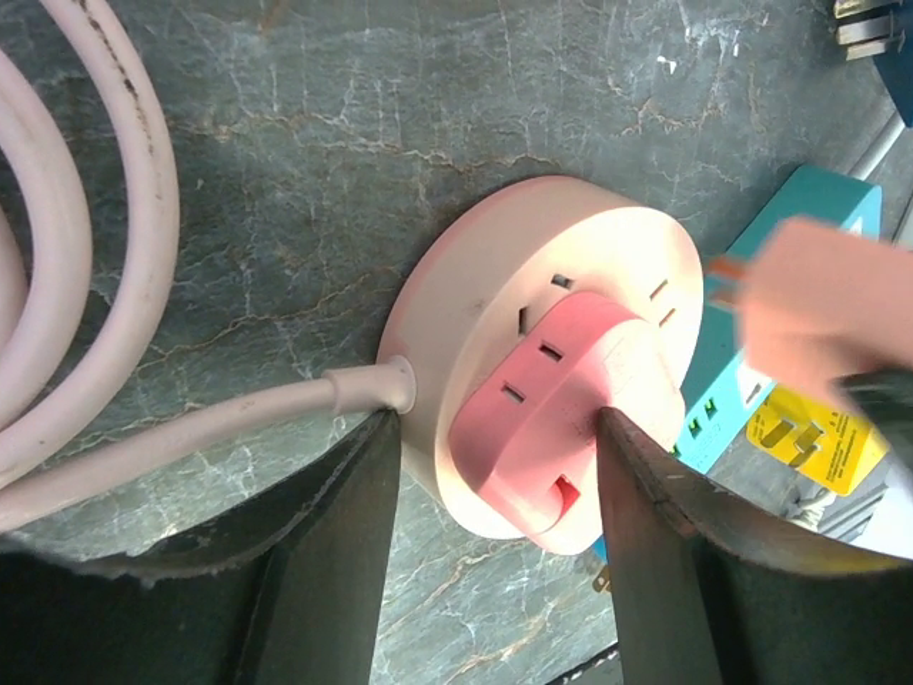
Query: Which thirds line would the teal power strip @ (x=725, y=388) have to cross the centre of the frame to reach: right or left?
Result: left
Query: Printed on a clear overhead transparency and flipped over, which side of the socket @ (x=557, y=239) would the teal power strip show up on, right or left?
Result: left
Query: When a scanner sweeps this picture from top to bottom, does it reach the socket later than the teal power strip?
Result: no
